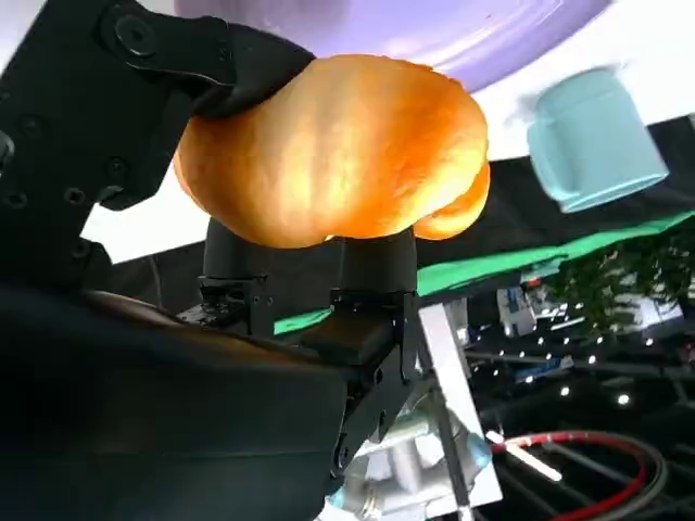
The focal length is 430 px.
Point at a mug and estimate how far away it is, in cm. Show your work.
Position in the image: (594, 137)
Opposite edges: (534, 170), (640, 116)
Span in the image = sqrt((640 - 534)**2 + (170 - 116)**2) = 119 px
Real span ~ 8.5 cm
Distance = focal length * real span / span in the image = 430 * 8.5 / 119 = 30.7 cm
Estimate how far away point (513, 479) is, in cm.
352.6
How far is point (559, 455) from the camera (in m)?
3.749
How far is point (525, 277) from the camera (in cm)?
137.1
